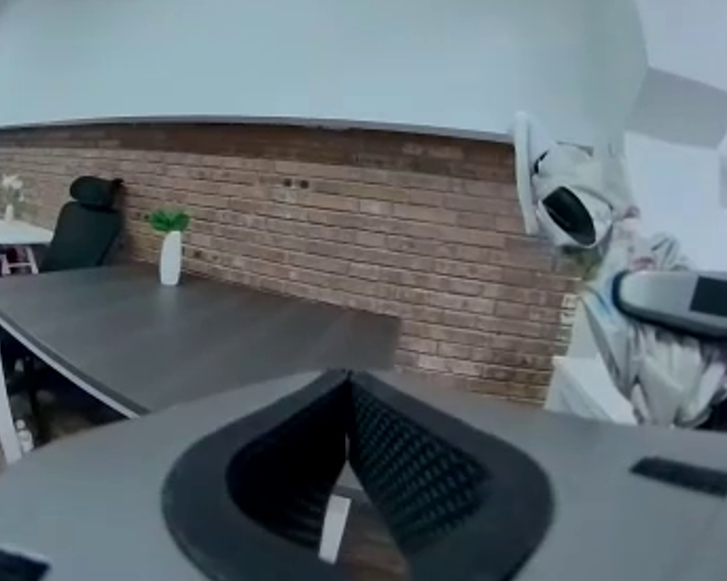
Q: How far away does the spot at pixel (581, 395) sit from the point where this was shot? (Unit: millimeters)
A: approximately 742 millimeters
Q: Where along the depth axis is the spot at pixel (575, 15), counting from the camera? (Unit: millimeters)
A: approximately 755 millimeters
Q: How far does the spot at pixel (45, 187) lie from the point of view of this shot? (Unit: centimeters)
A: approximately 146.1 centimeters
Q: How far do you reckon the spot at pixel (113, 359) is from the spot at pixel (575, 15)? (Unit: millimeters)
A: approximately 1687 millimeters
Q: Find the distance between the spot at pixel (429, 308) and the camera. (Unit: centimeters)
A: approximately 117.8 centimeters
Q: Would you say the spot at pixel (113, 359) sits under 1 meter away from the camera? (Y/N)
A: Y
